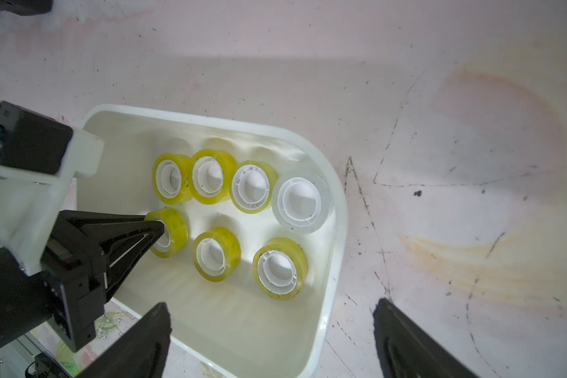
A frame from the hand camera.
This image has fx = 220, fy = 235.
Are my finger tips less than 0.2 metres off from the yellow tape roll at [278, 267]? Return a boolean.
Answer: True
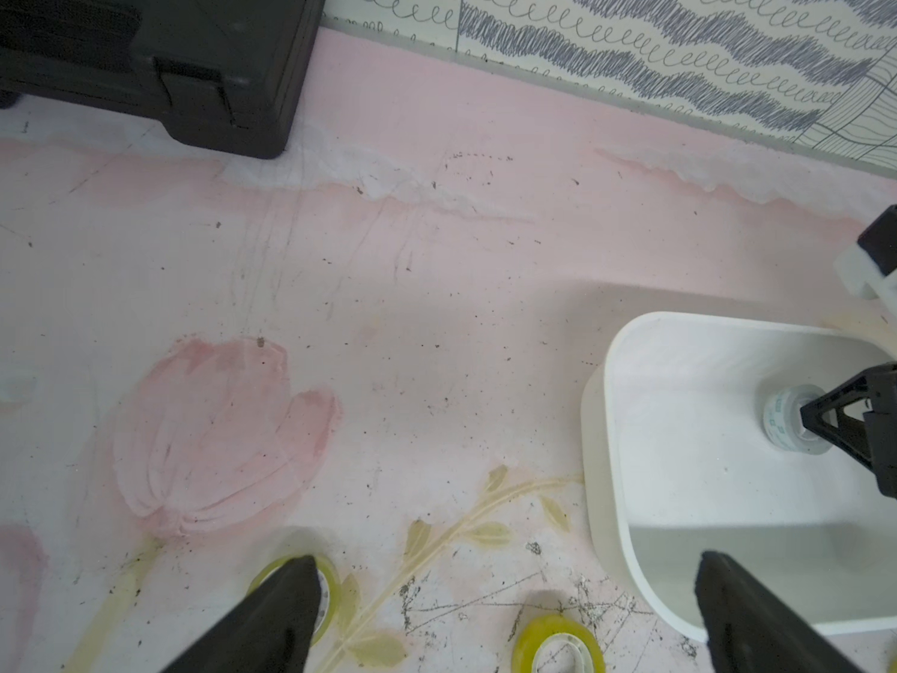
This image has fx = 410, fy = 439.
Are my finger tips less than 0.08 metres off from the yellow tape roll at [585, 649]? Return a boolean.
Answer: False
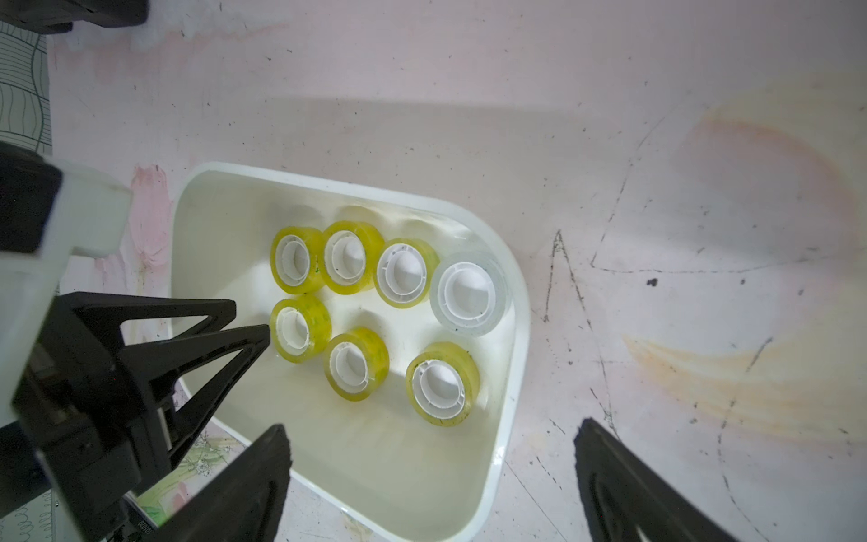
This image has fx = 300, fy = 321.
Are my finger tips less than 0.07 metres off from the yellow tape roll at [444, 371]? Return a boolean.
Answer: False
